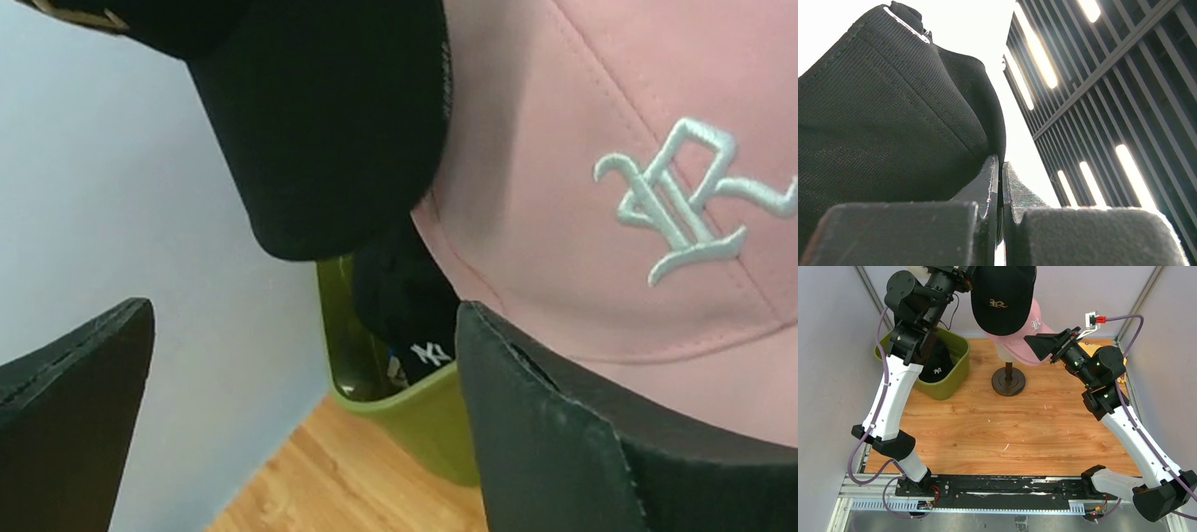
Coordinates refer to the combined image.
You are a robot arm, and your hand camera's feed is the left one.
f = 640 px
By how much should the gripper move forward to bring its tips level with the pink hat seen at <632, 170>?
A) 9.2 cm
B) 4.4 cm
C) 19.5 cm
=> B)
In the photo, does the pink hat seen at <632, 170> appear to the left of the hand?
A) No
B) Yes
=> A)
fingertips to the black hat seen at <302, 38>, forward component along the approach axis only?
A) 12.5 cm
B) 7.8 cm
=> B)
